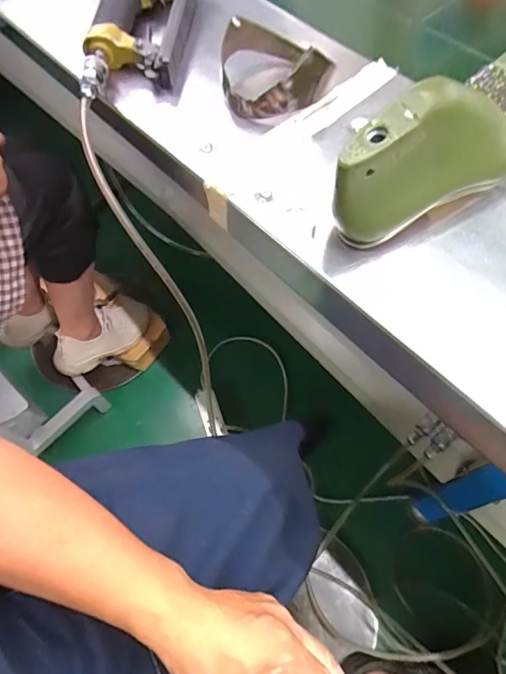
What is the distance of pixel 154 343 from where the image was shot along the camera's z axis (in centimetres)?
107.9

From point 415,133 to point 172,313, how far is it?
44.29 inches

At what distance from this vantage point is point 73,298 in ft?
2.866

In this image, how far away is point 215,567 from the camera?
439 mm

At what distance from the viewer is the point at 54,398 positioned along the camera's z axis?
1164 mm

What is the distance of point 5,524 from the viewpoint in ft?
0.978

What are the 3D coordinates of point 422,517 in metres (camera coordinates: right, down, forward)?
(0.345, 0.368, 0.914)

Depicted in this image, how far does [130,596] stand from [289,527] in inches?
8.17

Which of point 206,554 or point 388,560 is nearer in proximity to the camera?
point 206,554

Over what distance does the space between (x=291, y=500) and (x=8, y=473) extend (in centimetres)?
28.9

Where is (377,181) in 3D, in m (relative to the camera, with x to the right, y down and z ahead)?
(0.089, -0.111, 0.320)

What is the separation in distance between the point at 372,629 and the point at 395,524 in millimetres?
201

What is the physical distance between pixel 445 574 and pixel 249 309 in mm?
749

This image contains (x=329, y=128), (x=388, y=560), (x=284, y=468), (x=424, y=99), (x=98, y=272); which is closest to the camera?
(x=424, y=99)

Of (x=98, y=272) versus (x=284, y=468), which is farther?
(x=98, y=272)

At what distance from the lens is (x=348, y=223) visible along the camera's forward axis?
0.345 meters

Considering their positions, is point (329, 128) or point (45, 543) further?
point (329, 128)

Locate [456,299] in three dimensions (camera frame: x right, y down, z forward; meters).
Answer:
(0.161, -0.030, 0.354)

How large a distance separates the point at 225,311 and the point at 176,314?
0.684ft

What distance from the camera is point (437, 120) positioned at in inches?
12.15

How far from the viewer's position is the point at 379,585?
3.078 ft

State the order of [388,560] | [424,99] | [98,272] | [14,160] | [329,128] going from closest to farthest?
[424,99]
[329,128]
[14,160]
[388,560]
[98,272]

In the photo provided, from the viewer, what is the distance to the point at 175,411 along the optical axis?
1057mm
